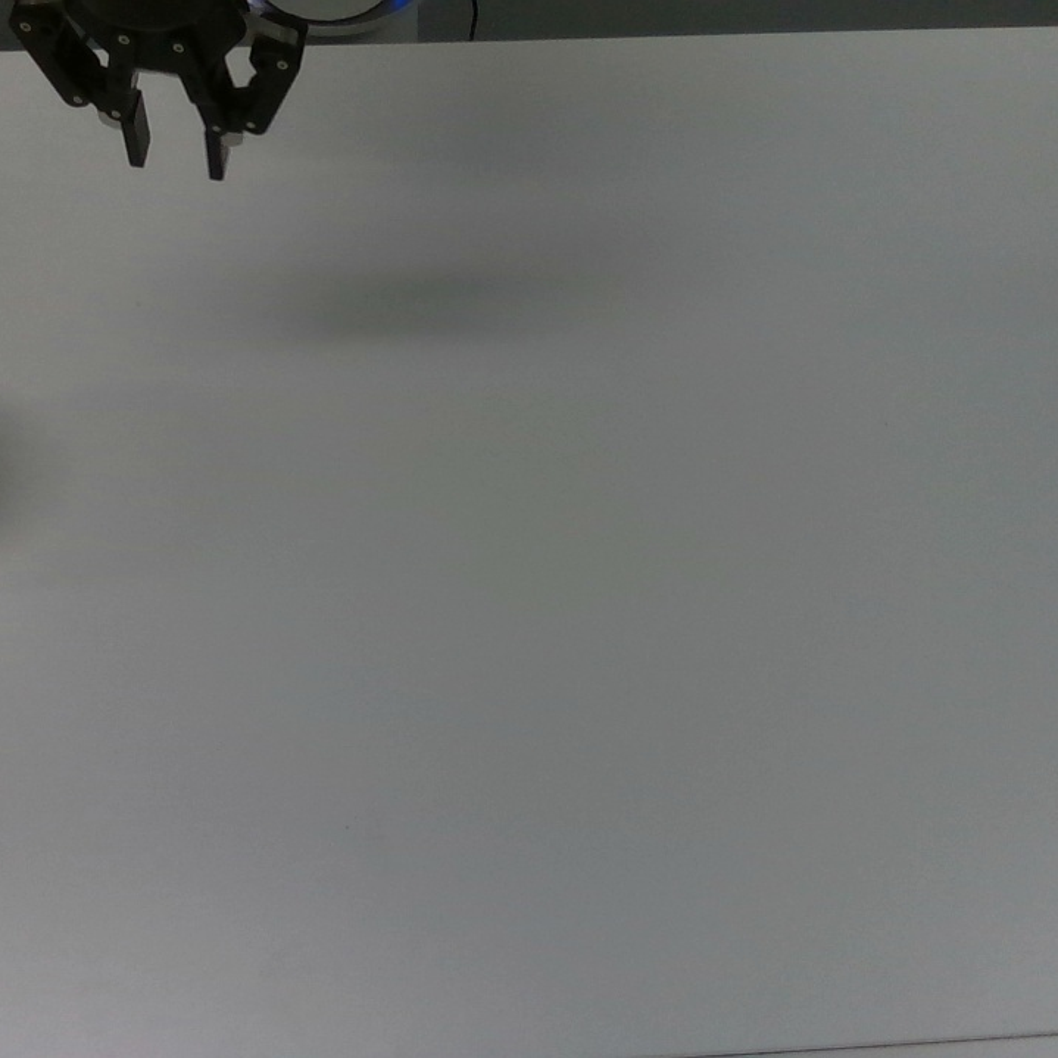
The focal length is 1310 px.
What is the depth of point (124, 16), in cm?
56.2
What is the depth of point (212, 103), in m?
0.633
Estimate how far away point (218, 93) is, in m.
0.638
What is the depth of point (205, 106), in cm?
64.4
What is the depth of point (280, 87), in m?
0.625
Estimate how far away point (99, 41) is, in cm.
61.4
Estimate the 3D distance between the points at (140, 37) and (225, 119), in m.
0.060
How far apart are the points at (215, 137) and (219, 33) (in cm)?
7.3
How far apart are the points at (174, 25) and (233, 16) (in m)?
0.035
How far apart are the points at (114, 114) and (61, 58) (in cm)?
3.8
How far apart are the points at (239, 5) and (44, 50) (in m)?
0.097
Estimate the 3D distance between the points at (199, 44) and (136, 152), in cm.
9.5
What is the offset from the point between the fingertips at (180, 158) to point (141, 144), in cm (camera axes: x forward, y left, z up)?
-0.5, 1.9, 0.5
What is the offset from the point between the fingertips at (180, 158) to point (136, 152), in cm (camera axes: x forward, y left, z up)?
-1.4, 2.0, -0.1
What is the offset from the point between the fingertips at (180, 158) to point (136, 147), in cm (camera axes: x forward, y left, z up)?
-1.9, 1.9, 0.0
